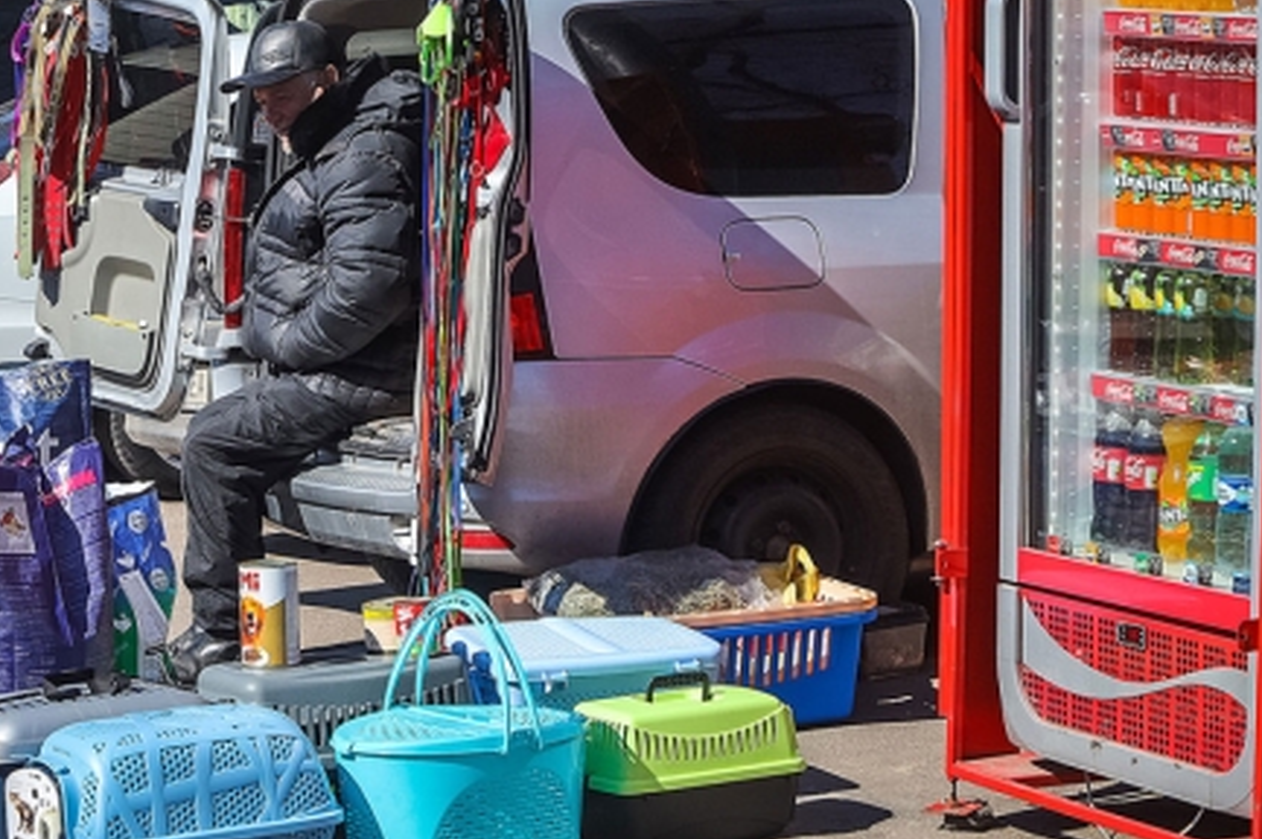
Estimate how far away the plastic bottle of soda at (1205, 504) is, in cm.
588.3
